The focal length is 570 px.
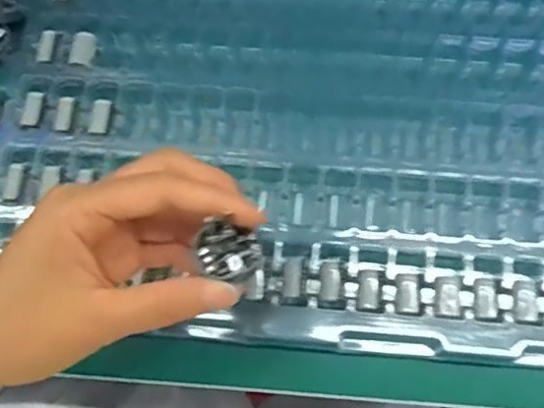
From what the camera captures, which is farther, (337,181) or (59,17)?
(59,17)

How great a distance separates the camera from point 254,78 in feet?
1.122

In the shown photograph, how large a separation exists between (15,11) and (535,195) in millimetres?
337

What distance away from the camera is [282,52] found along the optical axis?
0.347m

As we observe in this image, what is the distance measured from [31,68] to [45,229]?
161 millimetres

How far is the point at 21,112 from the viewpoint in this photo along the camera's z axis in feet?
1.113

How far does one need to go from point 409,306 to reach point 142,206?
14.7 cm

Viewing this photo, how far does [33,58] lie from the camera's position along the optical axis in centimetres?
34.7

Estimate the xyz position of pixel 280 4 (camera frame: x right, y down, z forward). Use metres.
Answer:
(0.006, -0.124, 0.352)

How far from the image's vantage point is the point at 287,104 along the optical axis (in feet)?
1.096

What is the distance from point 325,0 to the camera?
35.0 cm

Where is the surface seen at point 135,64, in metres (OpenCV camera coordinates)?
(-0.082, -0.085, 0.349)

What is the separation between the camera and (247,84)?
0.341 meters

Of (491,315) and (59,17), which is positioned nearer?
(491,315)

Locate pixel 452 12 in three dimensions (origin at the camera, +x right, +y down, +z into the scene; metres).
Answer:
(0.110, -0.117, 0.341)

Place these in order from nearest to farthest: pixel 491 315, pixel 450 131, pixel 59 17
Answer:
pixel 491 315, pixel 450 131, pixel 59 17

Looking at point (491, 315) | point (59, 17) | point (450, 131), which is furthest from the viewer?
point (59, 17)

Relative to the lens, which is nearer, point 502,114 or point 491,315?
point 491,315

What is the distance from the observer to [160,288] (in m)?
0.225

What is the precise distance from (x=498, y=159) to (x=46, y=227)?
23.5cm

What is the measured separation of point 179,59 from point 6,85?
0.103 metres

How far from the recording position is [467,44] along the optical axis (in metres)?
0.332

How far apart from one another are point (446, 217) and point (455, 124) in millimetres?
56
